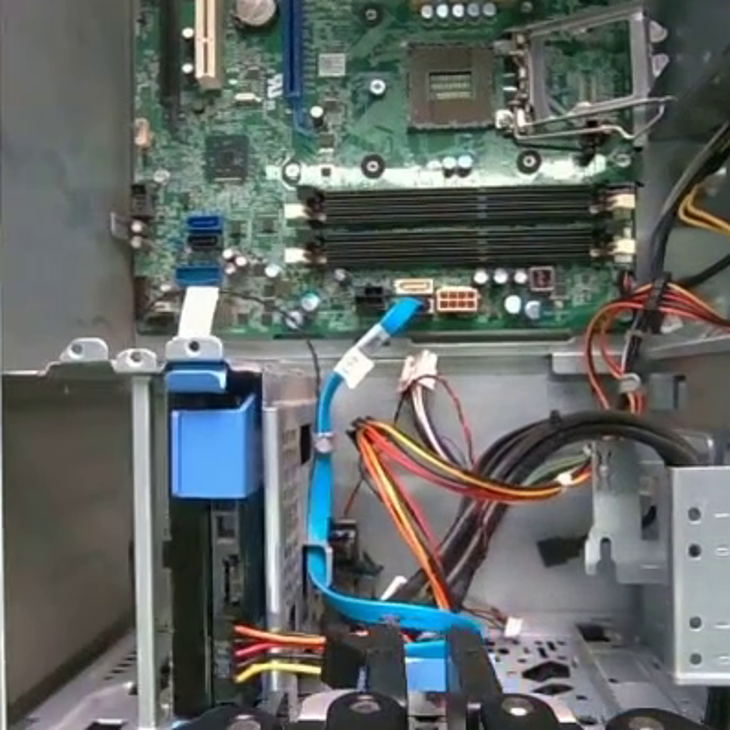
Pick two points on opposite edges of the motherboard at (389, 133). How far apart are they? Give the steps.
Actual span ≈ 24.5 cm
Edge pixels: (134, 133), (641, 133)
Span in pixels = 641 - 134 = 507 px
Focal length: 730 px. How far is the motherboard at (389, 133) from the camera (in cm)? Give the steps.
Distance = focal length × actual span / span in pixels = 730 × 24.5 / 507 = 35.3 cm
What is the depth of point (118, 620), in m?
0.336
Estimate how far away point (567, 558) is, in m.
0.357
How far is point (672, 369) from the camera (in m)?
0.297
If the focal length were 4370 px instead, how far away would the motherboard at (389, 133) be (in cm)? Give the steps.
Distance = focal length × actual span / span in pixels = 4370 × 24.5 / 507 = 211.2 cm
